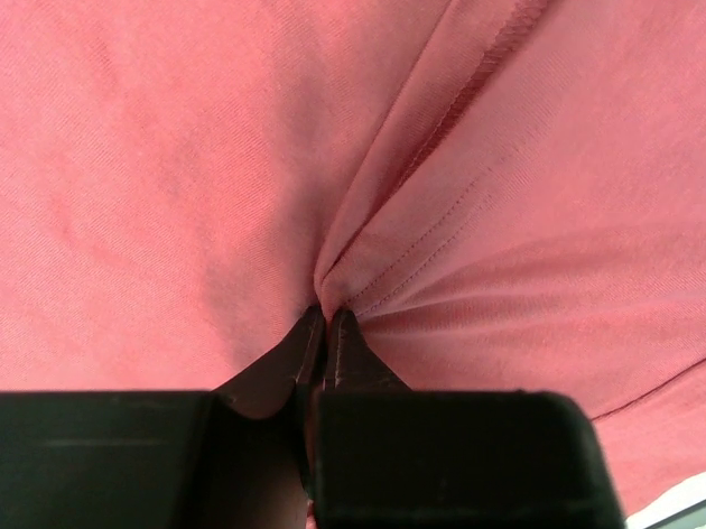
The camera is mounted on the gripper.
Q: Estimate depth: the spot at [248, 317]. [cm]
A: 14.6
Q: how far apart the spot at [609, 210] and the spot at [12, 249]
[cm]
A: 17.7
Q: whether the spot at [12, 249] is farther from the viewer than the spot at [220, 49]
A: Yes
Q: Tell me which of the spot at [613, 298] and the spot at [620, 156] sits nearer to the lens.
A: spot at [620, 156]
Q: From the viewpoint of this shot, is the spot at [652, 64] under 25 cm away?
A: Yes
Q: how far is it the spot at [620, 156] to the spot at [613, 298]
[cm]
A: 4.8
